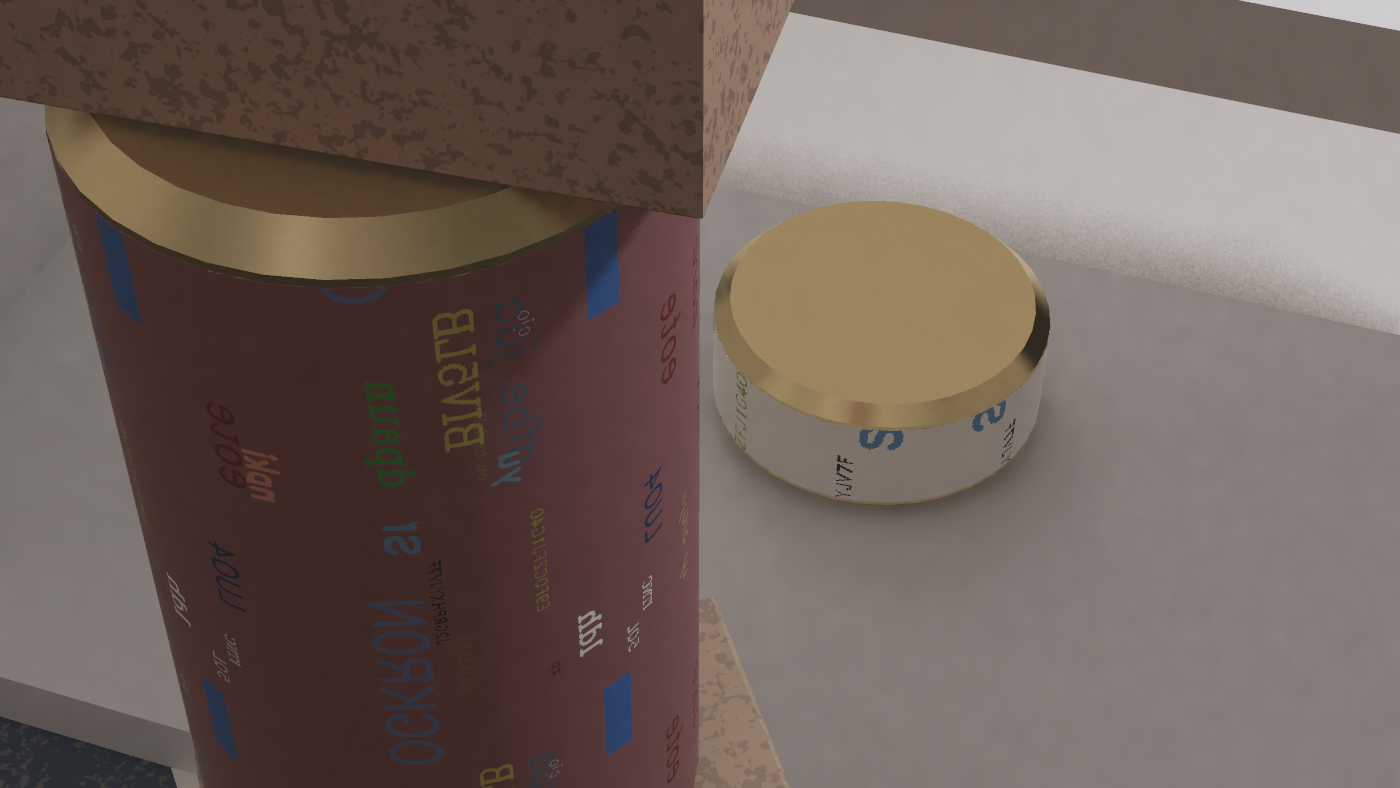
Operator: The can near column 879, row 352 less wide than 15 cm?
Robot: Yes
